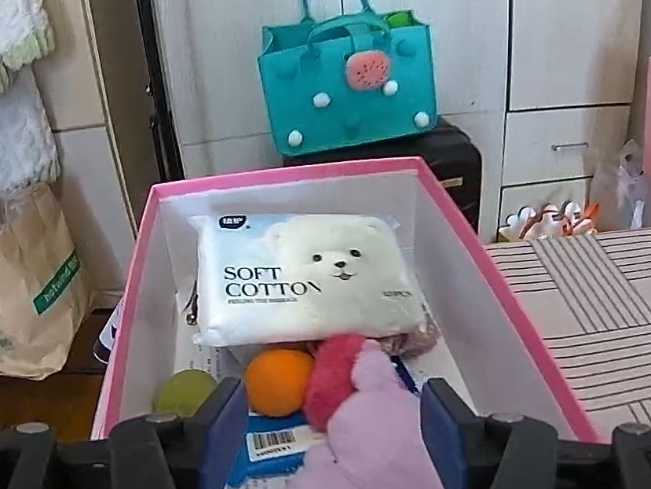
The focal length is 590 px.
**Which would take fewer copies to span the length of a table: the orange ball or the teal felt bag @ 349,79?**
The teal felt bag.

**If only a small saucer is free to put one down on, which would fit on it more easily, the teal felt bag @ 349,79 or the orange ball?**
The orange ball.

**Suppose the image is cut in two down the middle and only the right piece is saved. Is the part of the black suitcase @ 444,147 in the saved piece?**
Yes.

